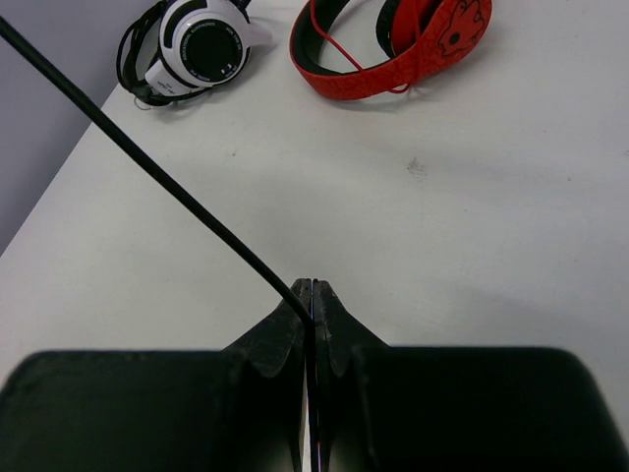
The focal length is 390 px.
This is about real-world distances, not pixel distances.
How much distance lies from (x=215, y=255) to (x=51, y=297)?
0.727 feet

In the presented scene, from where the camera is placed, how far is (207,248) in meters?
0.37

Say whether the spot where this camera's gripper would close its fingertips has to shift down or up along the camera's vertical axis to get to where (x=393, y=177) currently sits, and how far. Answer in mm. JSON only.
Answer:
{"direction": "up", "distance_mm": 68}

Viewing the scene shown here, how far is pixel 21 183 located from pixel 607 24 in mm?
687

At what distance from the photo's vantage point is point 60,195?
511 millimetres

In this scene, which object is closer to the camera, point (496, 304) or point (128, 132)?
point (496, 304)

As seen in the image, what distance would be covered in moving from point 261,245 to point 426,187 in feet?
0.48

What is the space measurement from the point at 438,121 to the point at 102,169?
412 mm

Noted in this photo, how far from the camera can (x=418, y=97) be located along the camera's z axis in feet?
1.13

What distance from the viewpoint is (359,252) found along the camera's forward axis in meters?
0.30

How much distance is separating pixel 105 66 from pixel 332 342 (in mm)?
656

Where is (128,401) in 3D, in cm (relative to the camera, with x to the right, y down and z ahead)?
(-1.5, 1.4, 3.1)

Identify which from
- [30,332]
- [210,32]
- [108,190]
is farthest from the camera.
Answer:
[108,190]

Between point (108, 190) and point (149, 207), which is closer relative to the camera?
point (149, 207)

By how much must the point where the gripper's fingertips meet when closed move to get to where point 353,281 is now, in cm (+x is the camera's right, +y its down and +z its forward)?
(3.2, 1.5, 14.8)

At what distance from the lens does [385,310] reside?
0.28 meters

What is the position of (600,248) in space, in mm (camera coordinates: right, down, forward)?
(182, 9, 240)

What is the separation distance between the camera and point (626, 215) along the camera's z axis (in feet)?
0.79

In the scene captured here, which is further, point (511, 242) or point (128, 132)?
point (128, 132)

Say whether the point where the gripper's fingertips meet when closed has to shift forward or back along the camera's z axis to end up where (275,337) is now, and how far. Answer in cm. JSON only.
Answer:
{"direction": "back", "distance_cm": 6.1}

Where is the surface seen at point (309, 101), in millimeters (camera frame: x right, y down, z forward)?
(-2, -136, 396)

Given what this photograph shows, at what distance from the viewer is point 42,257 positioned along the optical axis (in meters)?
0.47

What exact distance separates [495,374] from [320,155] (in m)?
0.34

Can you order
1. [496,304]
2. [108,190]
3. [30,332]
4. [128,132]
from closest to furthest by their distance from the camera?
[496,304] → [30,332] → [108,190] → [128,132]

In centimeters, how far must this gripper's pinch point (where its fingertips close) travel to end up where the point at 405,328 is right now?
14.2

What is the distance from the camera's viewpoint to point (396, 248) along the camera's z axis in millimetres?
294

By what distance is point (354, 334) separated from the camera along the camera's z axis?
0.294 ft
